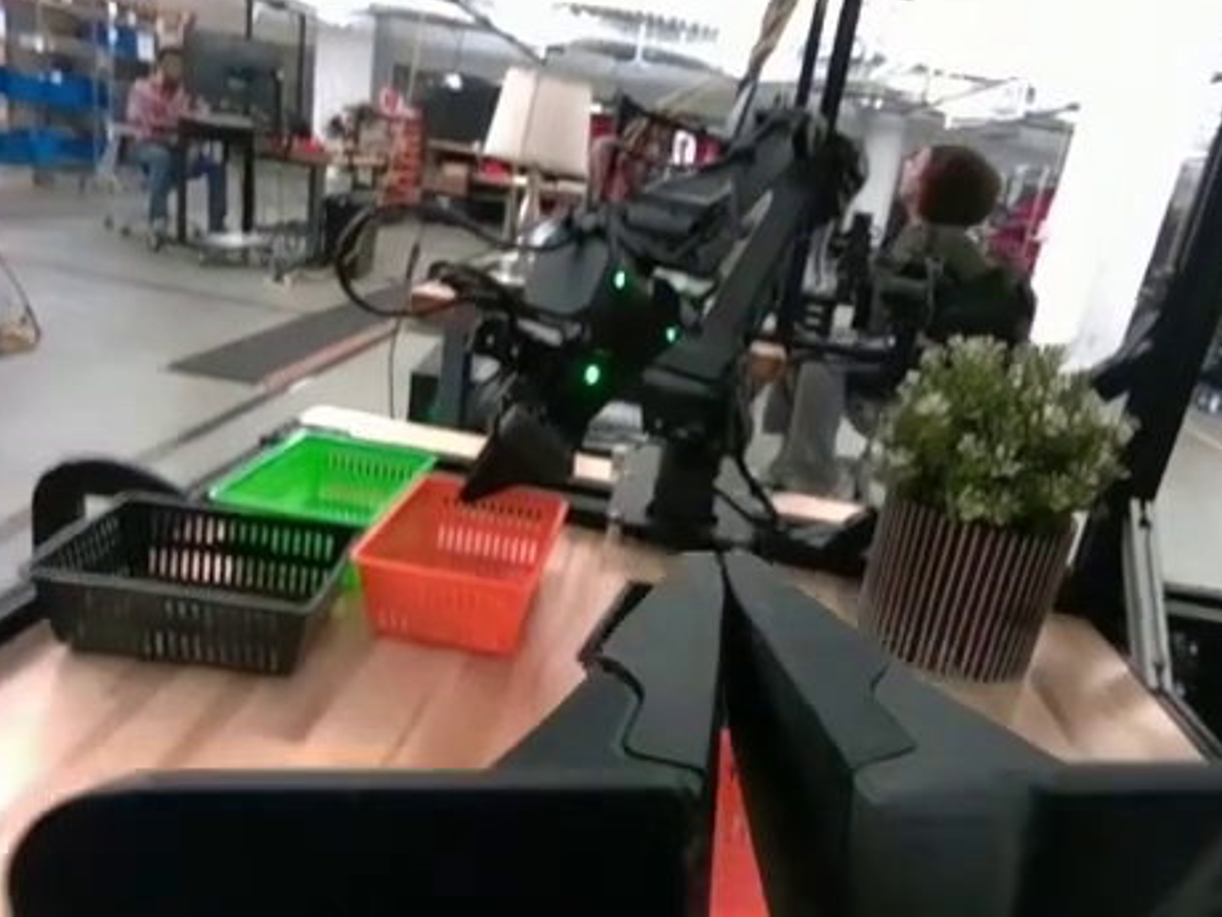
> What depth would a depth sensor at the camera report for the red basket at 495,532?
a. 23.5 cm b. 66.1 cm c. 14.0 cm d. 39.4 cm
b. 66.1 cm
> Would you say the black basket at 195,594 is wider than 10 cm?
a. No b. Yes
b. Yes
> Is the bright green basket at 330,479 farther from the camera than the black basket at 195,594, or is it the other way around?
a. the bright green basket b. the black basket
a. the bright green basket
> Estimate the real-world distance between the bright green basket at 330,479 and the black basket at 195,594.
a. 2.8 cm b. 24.9 cm c. 5.9 cm d. 12.1 cm
b. 24.9 cm
